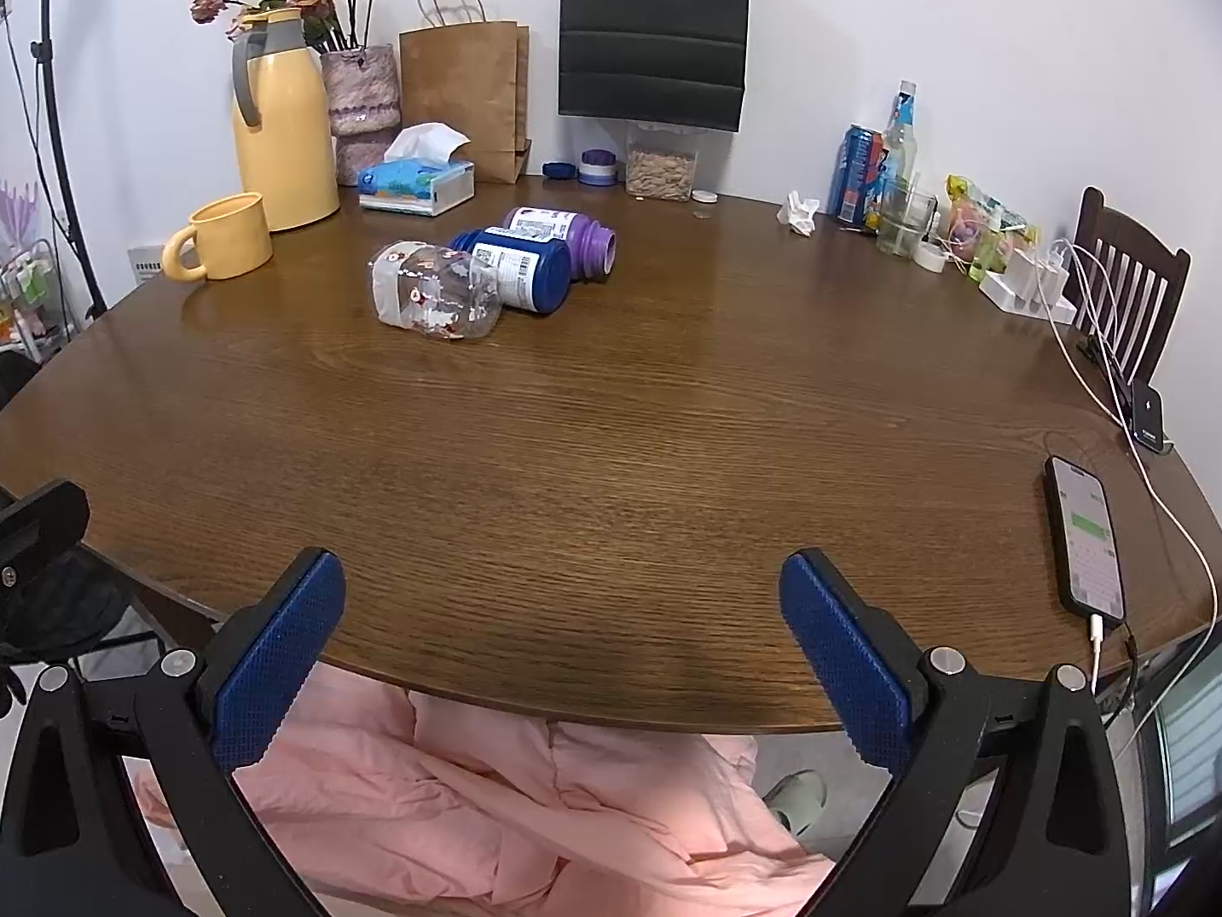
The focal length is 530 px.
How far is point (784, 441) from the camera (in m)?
0.325
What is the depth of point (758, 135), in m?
0.722
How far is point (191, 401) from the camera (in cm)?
33.1
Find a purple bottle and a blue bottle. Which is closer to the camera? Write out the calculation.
Purple bottle: at (591, 243), depth: about 45.1 cm
Blue bottle: at (534, 266), depth: about 39.7 cm
Compare the depths: 39.7 < 45.1
Answer: blue bottle
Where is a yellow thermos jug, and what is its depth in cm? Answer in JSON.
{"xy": [282, 139], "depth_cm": 53.9}
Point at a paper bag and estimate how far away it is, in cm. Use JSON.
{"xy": [463, 74], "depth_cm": 68.4}
